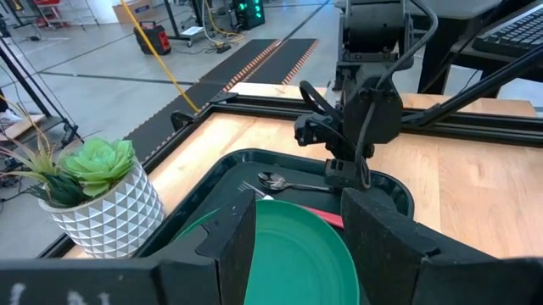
On screen, relative to the plate near x=302, y=266, is the spoon near x=272, y=180 up or down?
(A) down (B) up

B

Comparing the gripper with the spoon near x=272, y=180, is the gripper the one farther to the right?
(A) No (B) Yes

B

In terms of horizontal position, is the tray near x=236, y=169 to the right of the gripper?
(A) No (B) Yes

A

Tell me whether the tray near x=236, y=169 has to head closer to the camera or farther from the camera to reach the plate near x=302, y=266.
(A) closer (B) farther

A

Is the end effector positioned to the right of the plate near x=302, y=266?
(A) Yes (B) No

B

